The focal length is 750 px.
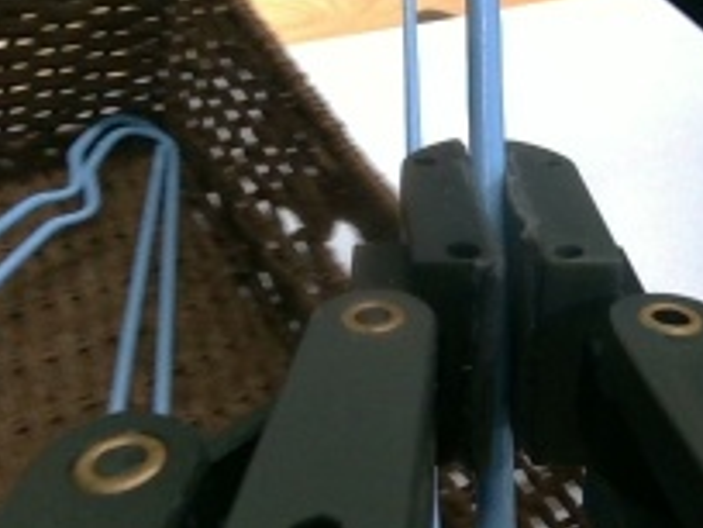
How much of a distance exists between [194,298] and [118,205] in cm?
6.3

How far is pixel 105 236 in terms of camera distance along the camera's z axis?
353 millimetres

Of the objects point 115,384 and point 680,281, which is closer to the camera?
point 115,384

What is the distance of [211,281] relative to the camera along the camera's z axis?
0.35 metres

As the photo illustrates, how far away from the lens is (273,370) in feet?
1.07

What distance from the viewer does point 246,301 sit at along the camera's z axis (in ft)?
1.14

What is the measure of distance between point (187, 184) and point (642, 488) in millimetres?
333

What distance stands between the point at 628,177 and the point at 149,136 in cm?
30.5

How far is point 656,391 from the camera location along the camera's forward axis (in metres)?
0.07

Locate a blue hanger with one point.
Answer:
(480, 15)

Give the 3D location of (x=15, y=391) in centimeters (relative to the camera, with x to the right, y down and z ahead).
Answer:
(-12.5, 4.8, 29.5)

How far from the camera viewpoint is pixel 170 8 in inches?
13.75

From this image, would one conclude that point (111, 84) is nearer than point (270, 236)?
No

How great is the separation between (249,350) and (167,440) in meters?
0.27

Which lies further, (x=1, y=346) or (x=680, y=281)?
(x=680, y=281)

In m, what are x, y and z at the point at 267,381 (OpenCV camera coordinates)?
(-0.035, 0.050, 0.321)

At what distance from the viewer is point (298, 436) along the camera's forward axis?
0.06 metres

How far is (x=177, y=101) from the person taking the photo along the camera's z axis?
1.213ft
